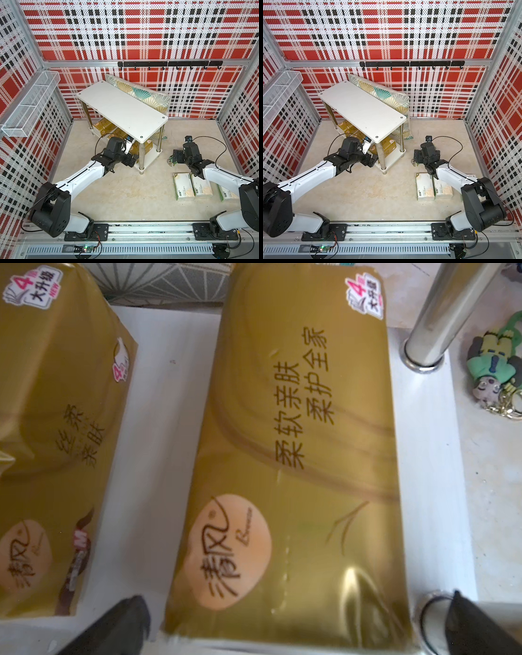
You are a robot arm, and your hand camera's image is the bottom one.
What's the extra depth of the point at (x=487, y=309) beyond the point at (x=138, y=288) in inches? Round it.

2 inches

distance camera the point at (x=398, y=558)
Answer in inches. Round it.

4 inches

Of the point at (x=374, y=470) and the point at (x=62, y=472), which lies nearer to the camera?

the point at (x=374, y=470)

